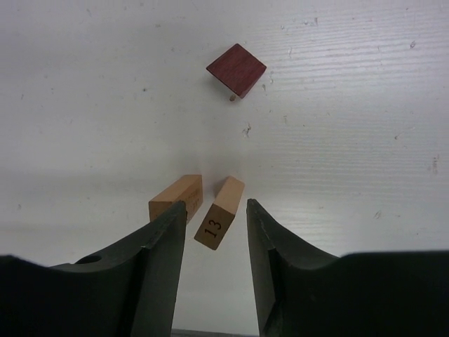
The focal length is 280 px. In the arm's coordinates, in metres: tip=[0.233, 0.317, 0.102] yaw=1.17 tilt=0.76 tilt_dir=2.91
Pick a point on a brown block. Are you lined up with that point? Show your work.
Brown block: at (220, 215)
Spot straight below the gripper: (217, 204)
Error right in the picture ≈ 0.002 m
Error up in the picture ≈ -0.006 m
Picture right, in the arm's axes = (cos(yaw), sin(yaw)) = (cos(1.17), sin(1.17)) = (0.390, 0.921)
Picture up, in the arm's axes = (-sin(yaw), cos(yaw)) = (-0.921, 0.390)
Move = error right × picture right + error up × picture up = 0.002 × (0.390, 0.921) + (-0.006) × (-0.921, 0.390) = (0.006, 0.000) m
Target = tip + move = (0.233, 0.317) + (0.006, 0.000) = (0.239, 0.317) m
Distance to move = √(0.006² + 0.000²) = 0.006 m
Lined up (within 0.02 m)? 0.006 < 0.02, so yes
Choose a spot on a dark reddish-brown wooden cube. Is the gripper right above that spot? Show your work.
Dark reddish-brown wooden cube: at (236, 68)
Spot straight below the gripper: (217, 204)
Error right in the picture ≈ 0.005 m
Error up in the picture ≈ 0.083 m
Picture right, in the arm's axes = (cos(yaw), sin(yaw)) = (cos(1.17), sin(1.17)) = (0.390, 0.921)
Picture up, in the arm's axes = (-sin(yaw), cos(yaw)) = (-0.921, 0.390)
Move = error right × picture right + error up × picture up = 0.005 × (0.390, 0.921) + 0.083 × (-0.921, 0.390) = (-0.074, 0.037) m
Target = tip + move = (0.233, 0.317) + (-0.074, 0.037) = (0.159, 0.354) m
Distance to move = √((-0.074)² + 0.037²) = 0.083 m
Lined up (within 0.02 m)? 0.083 ≥ 0.02, so no
